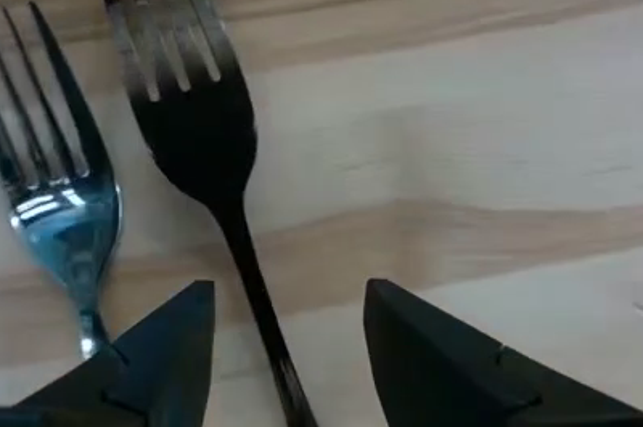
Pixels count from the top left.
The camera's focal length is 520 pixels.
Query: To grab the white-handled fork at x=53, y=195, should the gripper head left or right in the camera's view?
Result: left
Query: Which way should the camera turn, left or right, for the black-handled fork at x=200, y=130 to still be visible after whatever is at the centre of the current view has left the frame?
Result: left
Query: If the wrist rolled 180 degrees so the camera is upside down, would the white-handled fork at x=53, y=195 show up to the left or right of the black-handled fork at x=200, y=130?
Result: right
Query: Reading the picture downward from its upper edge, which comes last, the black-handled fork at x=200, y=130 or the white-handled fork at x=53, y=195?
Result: the white-handled fork
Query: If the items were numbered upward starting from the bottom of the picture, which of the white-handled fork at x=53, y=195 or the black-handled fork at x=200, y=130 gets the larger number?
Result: the black-handled fork
